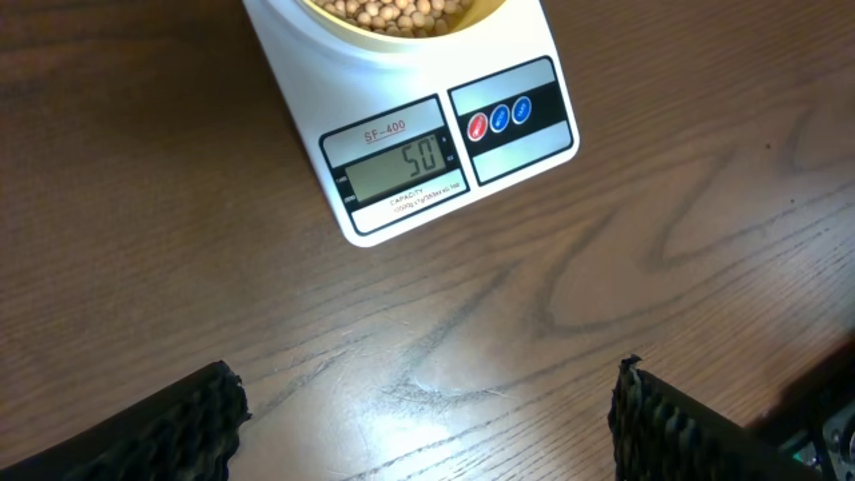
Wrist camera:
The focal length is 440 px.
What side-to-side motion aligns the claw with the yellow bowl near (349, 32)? It comes to 1.3 in left.
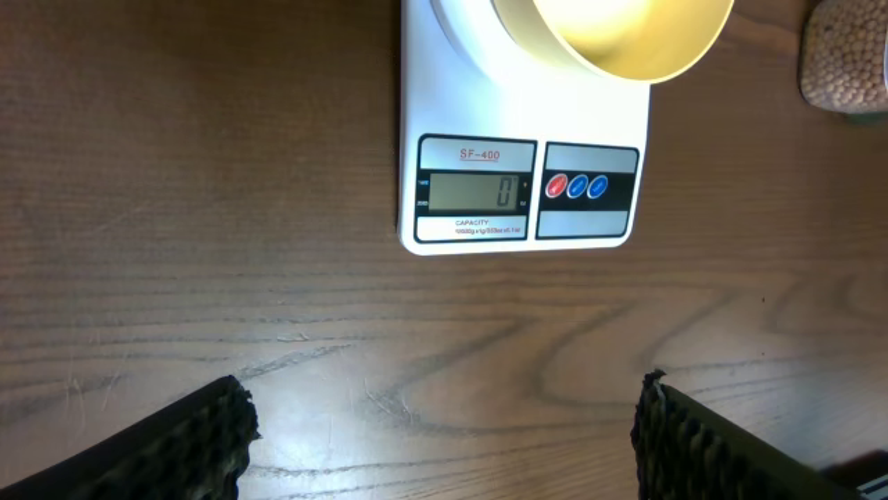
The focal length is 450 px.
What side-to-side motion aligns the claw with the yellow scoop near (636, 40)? It comes to 3.8 in right.
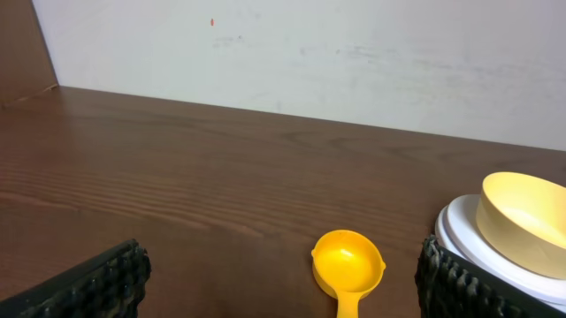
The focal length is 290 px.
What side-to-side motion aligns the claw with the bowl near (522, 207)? It comes to 10.3 in right.
